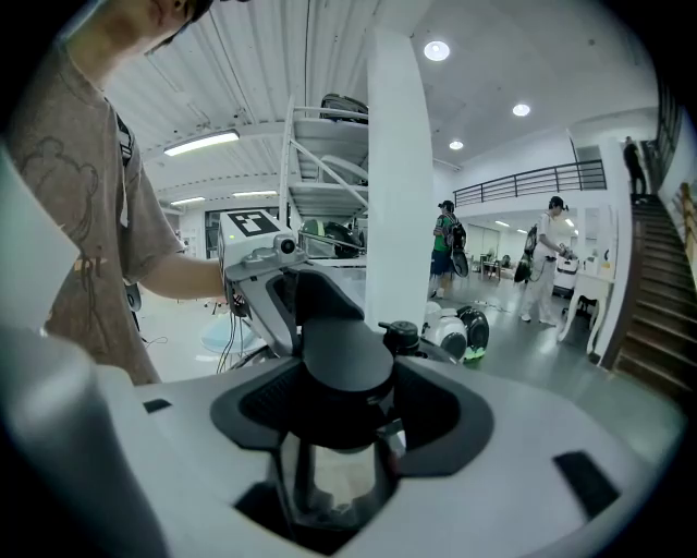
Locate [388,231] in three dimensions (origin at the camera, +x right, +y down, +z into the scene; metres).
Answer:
(0.170, -0.183, 0.674)

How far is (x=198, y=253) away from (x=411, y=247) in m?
7.139

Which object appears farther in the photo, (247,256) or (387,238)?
(387,238)

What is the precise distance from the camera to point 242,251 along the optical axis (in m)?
0.160

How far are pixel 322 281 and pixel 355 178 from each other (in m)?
1.012

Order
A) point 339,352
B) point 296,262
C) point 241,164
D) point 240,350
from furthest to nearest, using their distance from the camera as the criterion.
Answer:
1. point 241,164
2. point 240,350
3. point 296,262
4. point 339,352

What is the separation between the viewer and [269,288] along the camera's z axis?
0.484 ft

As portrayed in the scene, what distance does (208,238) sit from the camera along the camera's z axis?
507.2 cm

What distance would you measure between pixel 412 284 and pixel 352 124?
38.83 inches

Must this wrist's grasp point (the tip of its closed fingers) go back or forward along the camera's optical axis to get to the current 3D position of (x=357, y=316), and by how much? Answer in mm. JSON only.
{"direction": "forward", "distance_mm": 47}

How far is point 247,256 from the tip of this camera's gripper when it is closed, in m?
0.142

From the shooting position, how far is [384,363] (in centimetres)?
10.1

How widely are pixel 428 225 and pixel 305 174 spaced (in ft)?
4.701

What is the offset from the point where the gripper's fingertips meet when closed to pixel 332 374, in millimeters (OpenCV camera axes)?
(-3, 9, -14)

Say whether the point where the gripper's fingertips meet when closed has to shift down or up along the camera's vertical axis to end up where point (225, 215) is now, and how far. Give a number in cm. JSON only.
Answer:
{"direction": "up", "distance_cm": 12.6}

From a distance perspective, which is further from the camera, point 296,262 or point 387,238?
point 387,238

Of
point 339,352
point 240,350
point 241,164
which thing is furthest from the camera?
point 241,164

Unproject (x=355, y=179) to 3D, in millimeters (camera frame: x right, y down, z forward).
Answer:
(47, -619, 976)

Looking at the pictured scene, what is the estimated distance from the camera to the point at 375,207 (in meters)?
0.737

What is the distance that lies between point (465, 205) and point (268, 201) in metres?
7.205

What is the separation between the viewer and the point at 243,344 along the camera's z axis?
0.649 metres

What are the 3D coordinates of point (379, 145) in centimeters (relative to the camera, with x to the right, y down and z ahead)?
(14.4, -59.7, 63.7)

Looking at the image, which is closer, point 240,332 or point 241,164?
point 240,332

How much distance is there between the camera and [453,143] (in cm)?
430.0

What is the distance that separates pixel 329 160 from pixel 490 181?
6.756 m

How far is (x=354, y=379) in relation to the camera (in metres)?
0.089

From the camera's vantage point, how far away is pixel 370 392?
0.084 m
